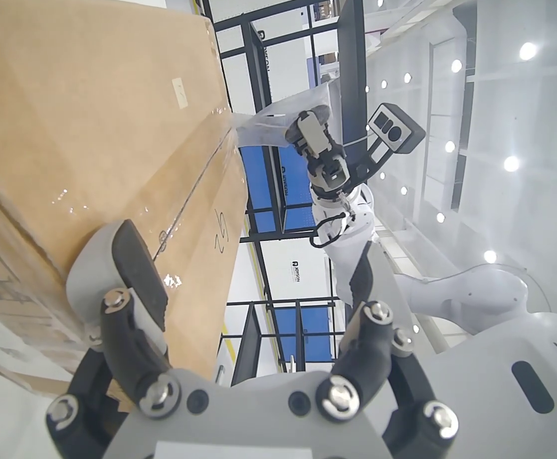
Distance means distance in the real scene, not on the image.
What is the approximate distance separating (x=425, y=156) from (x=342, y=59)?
5663mm

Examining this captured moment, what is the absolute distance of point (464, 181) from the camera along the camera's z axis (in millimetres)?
5004

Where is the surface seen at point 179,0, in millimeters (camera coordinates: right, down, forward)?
(-853, -2022, 1921)

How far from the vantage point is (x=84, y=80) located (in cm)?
8.7

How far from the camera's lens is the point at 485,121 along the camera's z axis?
4.404 meters

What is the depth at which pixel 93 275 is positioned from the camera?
0.070 metres

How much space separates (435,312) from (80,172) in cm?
62.4

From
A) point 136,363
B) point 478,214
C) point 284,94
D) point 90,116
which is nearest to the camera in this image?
point 136,363

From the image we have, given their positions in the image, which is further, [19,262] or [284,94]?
[284,94]

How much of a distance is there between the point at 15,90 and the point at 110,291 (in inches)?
2.75

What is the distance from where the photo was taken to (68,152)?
0.078 metres

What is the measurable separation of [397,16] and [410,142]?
6.827 meters

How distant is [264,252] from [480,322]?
3060 millimetres

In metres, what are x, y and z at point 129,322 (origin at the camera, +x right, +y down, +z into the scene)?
(-0.044, 0.028, 0.065)

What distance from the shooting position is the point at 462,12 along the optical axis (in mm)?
4363

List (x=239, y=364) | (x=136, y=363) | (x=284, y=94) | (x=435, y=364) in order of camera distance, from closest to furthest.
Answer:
(x=136, y=363)
(x=435, y=364)
(x=239, y=364)
(x=284, y=94)

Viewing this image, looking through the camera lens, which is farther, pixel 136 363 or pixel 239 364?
pixel 239 364

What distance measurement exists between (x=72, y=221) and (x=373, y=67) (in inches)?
302.61

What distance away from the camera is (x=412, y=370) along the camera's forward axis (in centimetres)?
7.7

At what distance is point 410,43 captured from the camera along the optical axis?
17.510ft

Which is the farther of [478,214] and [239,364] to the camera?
[478,214]

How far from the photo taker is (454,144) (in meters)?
5.087

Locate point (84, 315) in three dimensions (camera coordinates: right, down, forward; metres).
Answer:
(-0.064, 0.029, 0.070)
